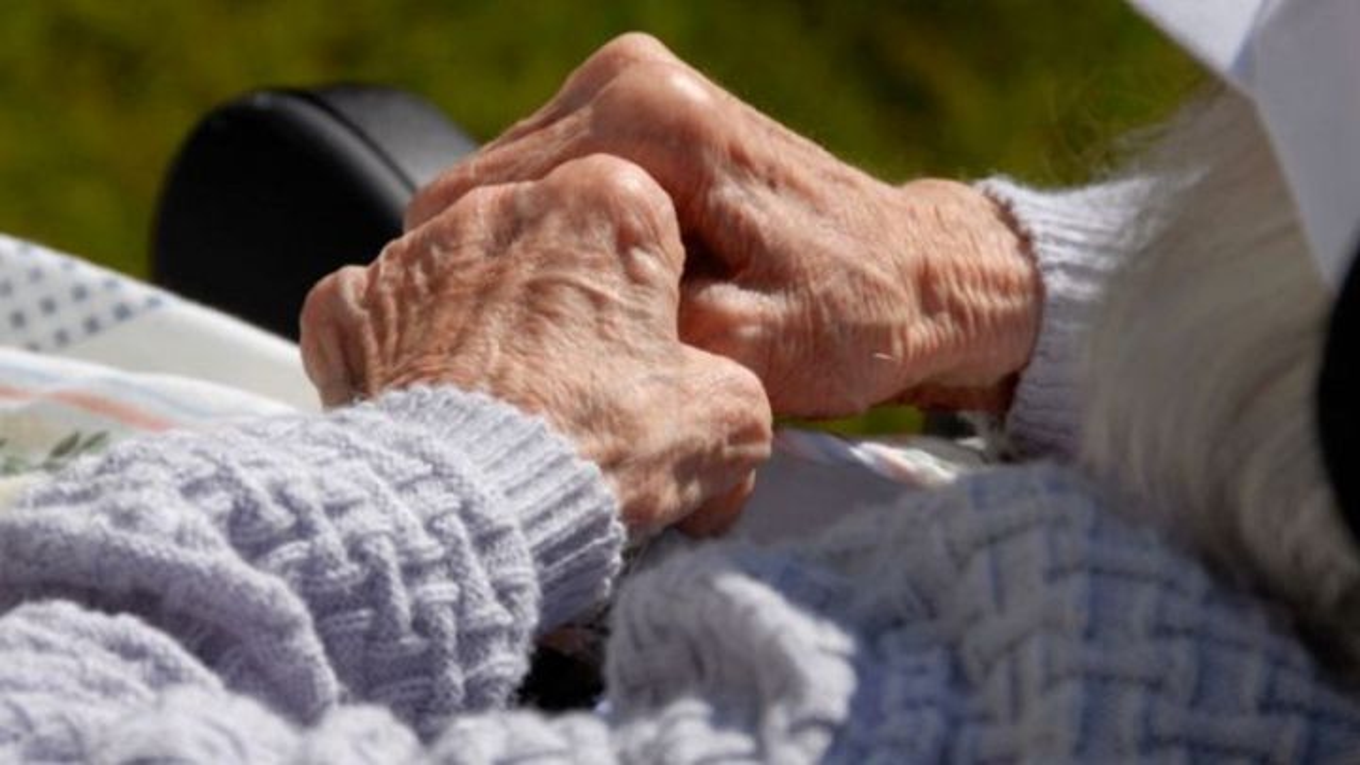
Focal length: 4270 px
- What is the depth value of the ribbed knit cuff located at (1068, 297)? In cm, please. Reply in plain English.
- The distance between the lens and the ribbed knit cuff located at (1068, 297) is 112.2 cm.
